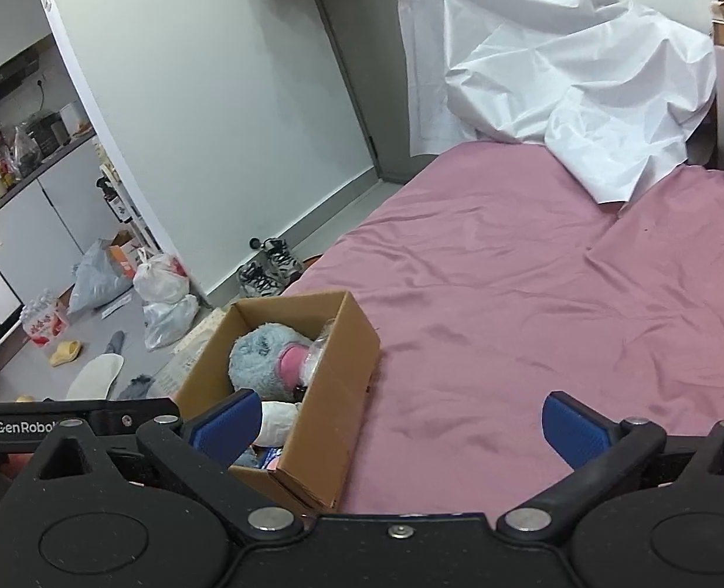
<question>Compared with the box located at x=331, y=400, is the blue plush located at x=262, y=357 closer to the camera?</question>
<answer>No</answer>
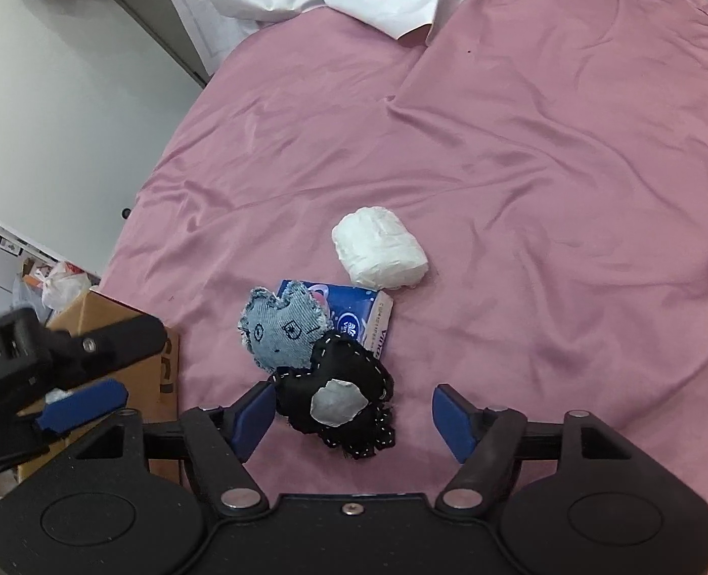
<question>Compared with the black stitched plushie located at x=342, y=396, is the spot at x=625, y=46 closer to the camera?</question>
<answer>No</answer>
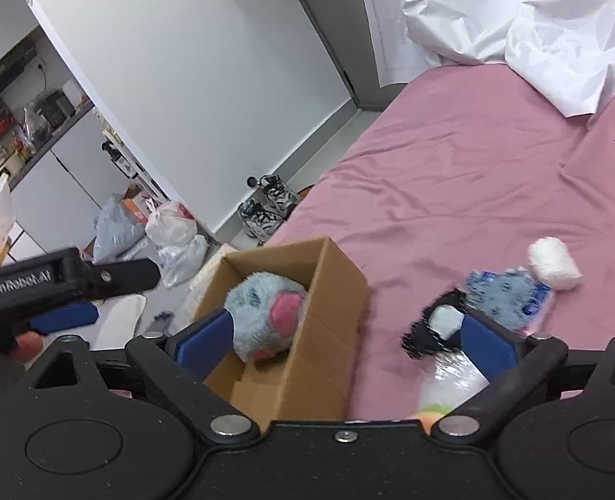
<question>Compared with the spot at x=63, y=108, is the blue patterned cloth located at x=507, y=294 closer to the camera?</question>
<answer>Yes</answer>
